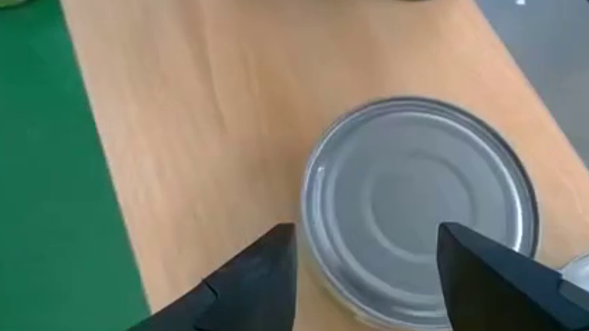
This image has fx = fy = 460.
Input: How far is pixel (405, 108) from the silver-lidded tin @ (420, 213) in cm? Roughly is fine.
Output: 4 centimeters.
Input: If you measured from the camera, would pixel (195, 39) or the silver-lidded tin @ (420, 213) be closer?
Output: The silver-lidded tin @ (420, 213).
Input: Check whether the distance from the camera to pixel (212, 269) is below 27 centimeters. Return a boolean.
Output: True
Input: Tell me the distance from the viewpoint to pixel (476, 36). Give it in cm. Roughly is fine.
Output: 23 centimeters.
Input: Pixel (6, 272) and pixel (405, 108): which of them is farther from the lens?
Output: Pixel (6, 272).
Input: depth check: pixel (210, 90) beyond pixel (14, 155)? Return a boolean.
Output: False
